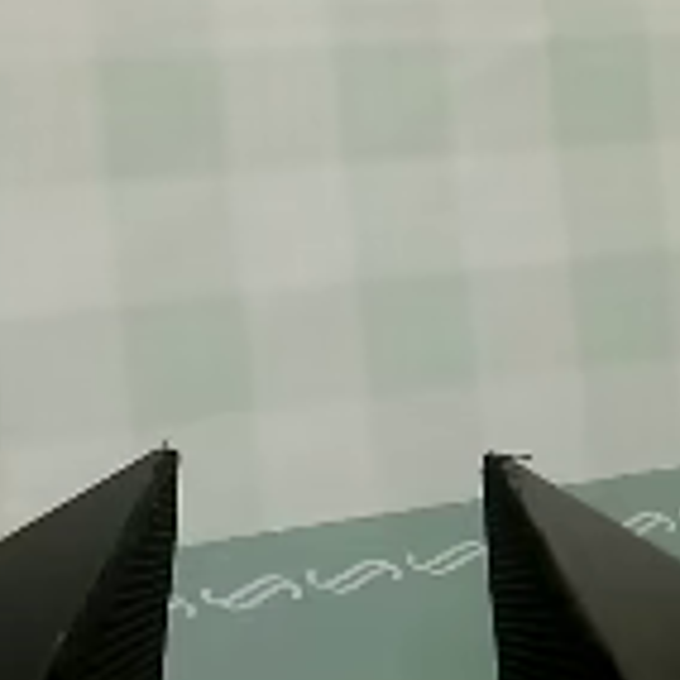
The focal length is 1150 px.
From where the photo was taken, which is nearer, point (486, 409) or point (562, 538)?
point (562, 538)

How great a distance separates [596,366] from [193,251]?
144mm

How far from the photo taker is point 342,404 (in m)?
0.373

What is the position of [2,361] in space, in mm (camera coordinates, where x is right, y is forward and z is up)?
(-101, 345, -6)

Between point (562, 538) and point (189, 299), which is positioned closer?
point (562, 538)

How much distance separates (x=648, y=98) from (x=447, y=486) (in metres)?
0.154

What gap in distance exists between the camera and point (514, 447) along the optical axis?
38.9cm

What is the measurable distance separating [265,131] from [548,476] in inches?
5.89

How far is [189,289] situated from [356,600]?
0.114 meters

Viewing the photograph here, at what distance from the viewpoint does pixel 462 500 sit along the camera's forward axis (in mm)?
384

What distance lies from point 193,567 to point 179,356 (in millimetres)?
66

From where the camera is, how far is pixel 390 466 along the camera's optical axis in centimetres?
37.7

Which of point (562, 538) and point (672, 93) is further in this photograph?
point (672, 93)

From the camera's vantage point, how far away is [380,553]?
1.234ft

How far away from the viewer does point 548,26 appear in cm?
39.2

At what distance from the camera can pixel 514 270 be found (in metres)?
0.389

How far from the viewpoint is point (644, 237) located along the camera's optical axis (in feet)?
1.320

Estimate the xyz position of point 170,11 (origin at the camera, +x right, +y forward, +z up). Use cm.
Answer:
(-5.3, 35.8, 10.3)

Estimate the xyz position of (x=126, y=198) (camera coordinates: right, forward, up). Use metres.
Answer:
(-0.066, 0.354, 0.044)

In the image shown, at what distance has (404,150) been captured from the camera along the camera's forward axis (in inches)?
14.91

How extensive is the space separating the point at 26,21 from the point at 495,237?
0.165 meters
